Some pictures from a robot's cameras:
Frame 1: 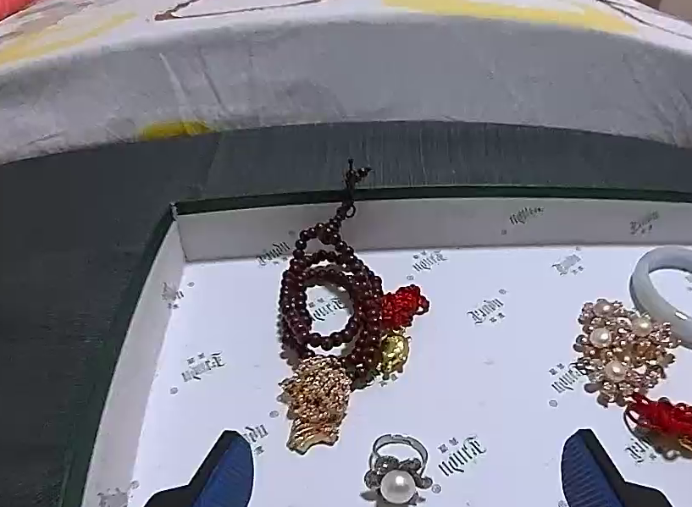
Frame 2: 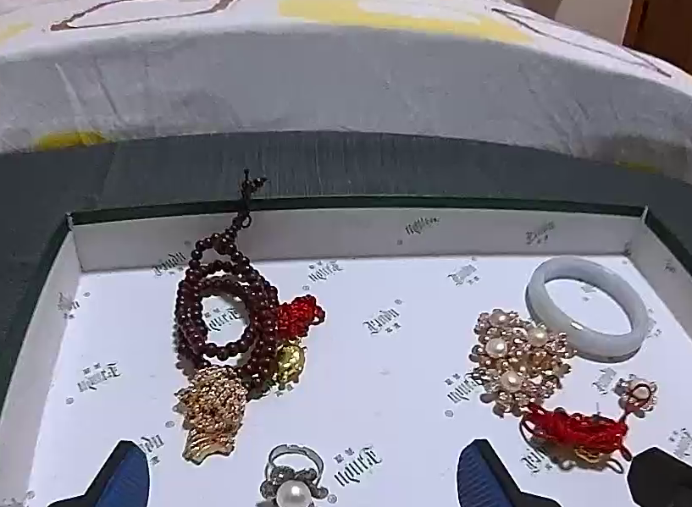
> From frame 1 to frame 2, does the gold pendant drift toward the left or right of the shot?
left
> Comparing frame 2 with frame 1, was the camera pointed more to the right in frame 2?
yes
